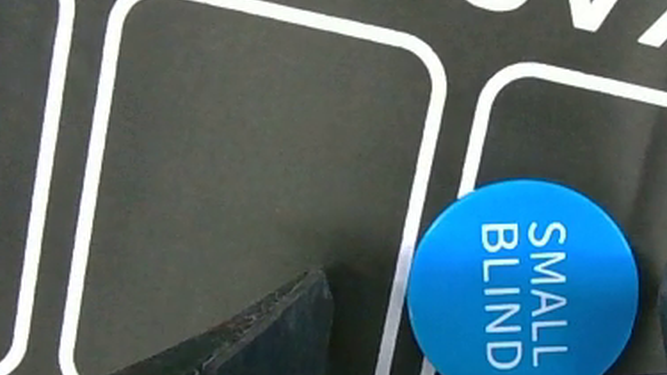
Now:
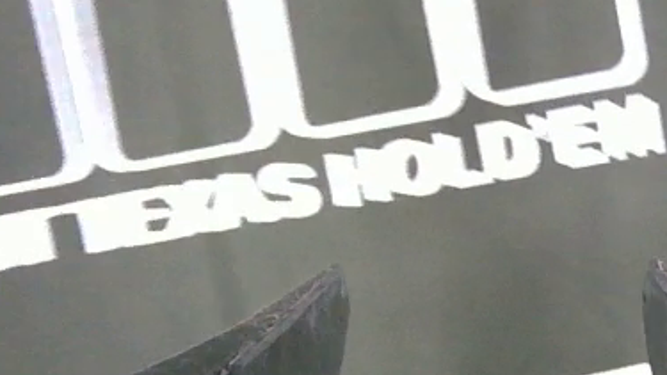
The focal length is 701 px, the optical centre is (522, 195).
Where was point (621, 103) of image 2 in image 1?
out of view
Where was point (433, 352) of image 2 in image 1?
out of view
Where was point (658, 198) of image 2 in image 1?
out of view
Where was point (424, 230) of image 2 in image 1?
out of view
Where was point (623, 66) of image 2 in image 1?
out of view
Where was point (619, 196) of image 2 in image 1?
out of view
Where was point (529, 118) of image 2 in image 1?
out of view
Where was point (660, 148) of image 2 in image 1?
out of view
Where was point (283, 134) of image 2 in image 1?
out of view
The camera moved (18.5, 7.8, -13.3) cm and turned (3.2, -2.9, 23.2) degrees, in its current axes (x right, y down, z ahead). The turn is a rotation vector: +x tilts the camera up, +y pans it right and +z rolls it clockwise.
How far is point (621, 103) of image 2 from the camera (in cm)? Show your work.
In image 1: out of view, so can't triangulate
Depth: about 29.5 cm
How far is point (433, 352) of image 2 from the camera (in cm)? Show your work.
In image 1: out of view, so can't triangulate
Depth: about 29.8 cm
